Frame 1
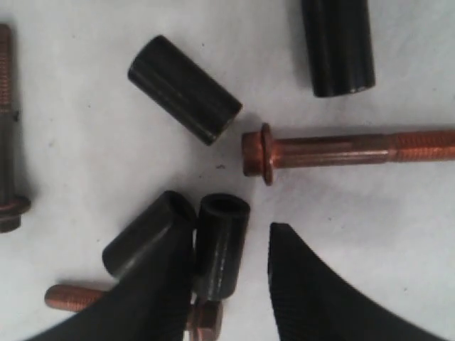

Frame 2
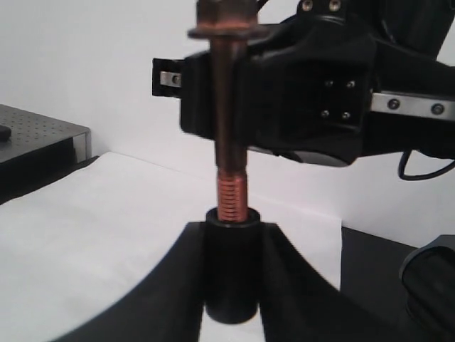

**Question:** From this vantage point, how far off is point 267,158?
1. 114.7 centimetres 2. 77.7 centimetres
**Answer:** 2

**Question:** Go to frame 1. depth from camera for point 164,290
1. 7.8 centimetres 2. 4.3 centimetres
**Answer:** 1

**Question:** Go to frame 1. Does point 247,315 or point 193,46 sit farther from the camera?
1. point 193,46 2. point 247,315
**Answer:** 2

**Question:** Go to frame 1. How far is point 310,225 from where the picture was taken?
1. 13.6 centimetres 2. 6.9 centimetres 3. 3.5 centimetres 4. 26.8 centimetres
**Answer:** 1

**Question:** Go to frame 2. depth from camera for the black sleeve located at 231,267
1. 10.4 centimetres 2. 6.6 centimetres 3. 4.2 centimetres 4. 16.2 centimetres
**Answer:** 1

